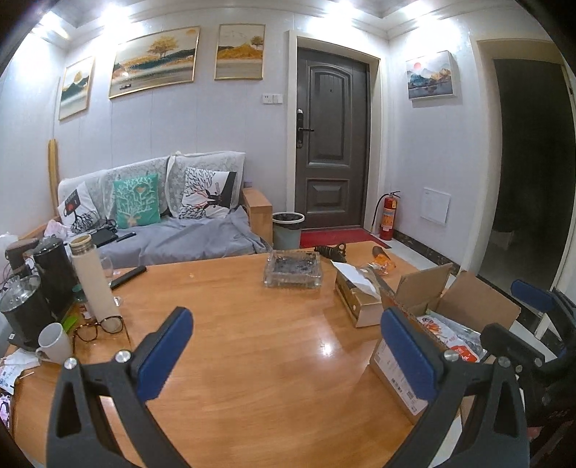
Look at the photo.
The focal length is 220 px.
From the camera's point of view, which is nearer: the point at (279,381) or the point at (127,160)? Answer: The closer one is the point at (279,381).
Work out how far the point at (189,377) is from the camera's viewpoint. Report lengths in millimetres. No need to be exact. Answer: The camera is 286 millimetres from the point at (189,377).
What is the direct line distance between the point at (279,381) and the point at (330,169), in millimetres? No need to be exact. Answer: 2156 millimetres or so.
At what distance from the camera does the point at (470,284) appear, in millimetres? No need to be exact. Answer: Roughly 287 millimetres.
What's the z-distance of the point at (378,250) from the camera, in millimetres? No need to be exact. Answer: The point at (378,250) sits about 779 millimetres away.
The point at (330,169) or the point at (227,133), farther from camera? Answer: The point at (330,169) sits farther back.
